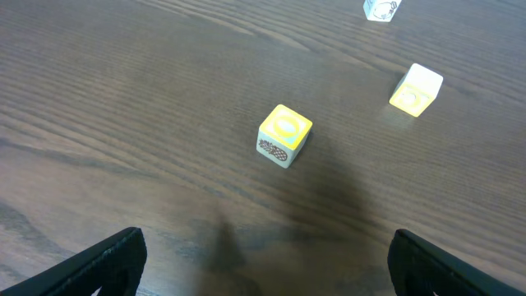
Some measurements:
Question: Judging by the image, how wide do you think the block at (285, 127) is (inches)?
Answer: around 1.3 inches

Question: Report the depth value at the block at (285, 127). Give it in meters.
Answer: around 0.192 meters

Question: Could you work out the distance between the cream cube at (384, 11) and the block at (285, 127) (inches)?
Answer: around 9.0 inches

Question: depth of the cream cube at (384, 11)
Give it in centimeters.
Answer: around 31.3 centimeters

